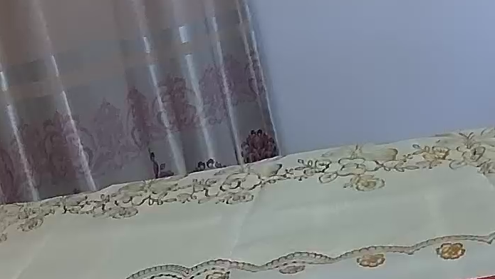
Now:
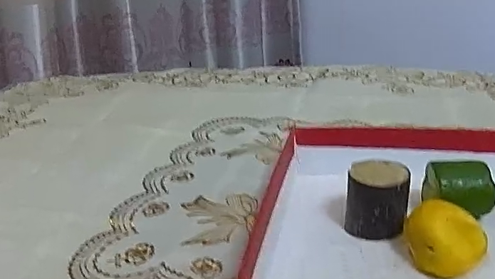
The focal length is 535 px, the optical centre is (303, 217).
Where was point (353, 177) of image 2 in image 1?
out of view
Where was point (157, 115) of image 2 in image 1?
[74, 269]
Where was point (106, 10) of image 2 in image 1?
[45, 115]
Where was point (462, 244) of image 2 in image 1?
out of view
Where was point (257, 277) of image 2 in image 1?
out of view
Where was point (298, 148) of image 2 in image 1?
out of view
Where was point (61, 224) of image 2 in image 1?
out of view
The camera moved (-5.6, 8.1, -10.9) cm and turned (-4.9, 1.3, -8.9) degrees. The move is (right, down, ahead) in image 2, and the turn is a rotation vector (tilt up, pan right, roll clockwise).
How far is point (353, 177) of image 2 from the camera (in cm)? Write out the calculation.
In image 1: out of view, so can't triangulate
Depth by eye ~ 28.5 cm
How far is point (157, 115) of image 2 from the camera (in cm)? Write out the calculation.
In image 1: (74, 269)
Lens distortion: too large to triangulate
Depth by eye ~ 52.8 cm
